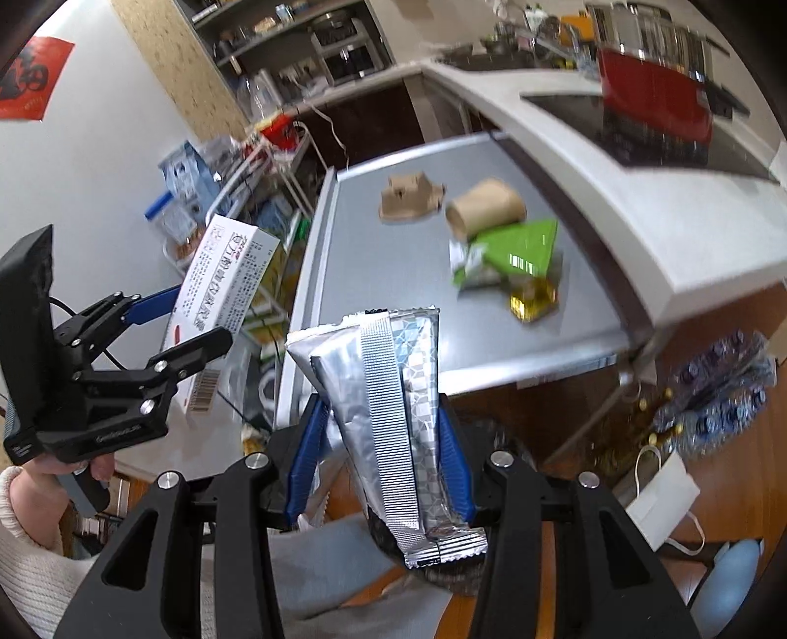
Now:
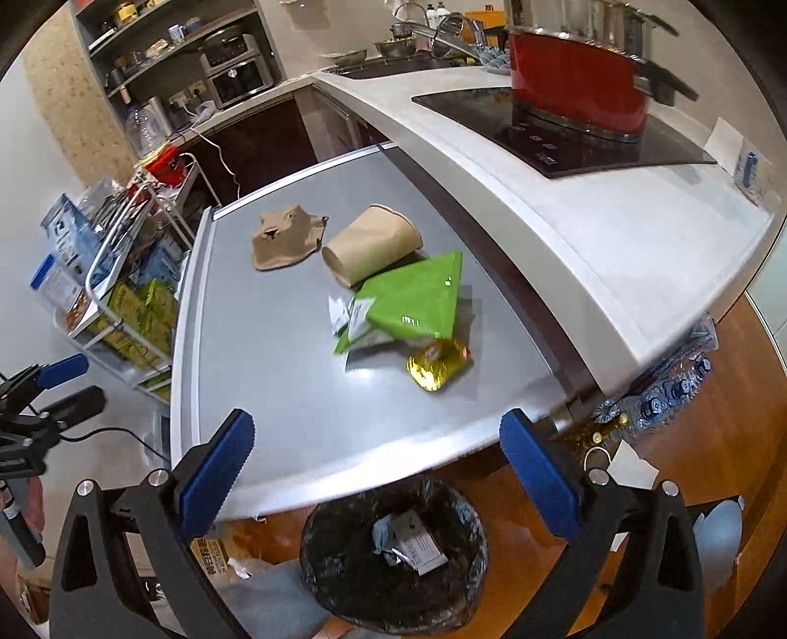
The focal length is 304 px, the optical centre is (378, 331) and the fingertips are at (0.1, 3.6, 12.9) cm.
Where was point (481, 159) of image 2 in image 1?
[576, 151]
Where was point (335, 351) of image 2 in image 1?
[452, 283]
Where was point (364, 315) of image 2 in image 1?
[480, 257]
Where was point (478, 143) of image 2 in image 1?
[574, 139]
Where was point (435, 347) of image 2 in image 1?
[531, 287]
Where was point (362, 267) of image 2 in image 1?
[478, 223]
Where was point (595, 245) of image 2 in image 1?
[655, 219]
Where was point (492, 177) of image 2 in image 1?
[583, 164]
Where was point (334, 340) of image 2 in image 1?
[452, 275]
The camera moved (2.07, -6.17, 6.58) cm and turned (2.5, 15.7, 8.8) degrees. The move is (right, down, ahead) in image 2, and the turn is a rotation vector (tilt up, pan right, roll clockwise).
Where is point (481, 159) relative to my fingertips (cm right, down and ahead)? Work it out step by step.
Match in image 1: (576, 151)
Lens distortion: too large to triangulate
Depth by eye ≈ 21.5 cm
Right of the camera ≈ 8.7 cm
Down from the camera ≈ -14.4 cm
From the fingertips = (right, down, depth) − fingertips = (8.7, -14.4, 21.5) − (0.1, 3.6, 12.9) = (8.6, -18.0, 8.6) cm
Between the fingers? no
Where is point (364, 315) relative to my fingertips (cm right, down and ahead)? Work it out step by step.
Match in image 1: (480, 257)
Lens distortion: too large to triangulate
Depth by eye ≈ 24.8 cm
Right of the camera = (x − centre x) × depth ÷ focal length = (364 − 378) × 24.8 ÷ 304 = -1.1 cm
Down from the camera = (y − centre y) × depth ÷ focal length = (315 − 331) × 24.8 ÷ 304 = -1.3 cm
From the fingertips = (right, down, depth) − fingertips = (-1.1, -1.3, 24.8) − (0.1, 3.6, 12.9) = (-1.2, -4.9, 11.9) cm
Between the fingers? no
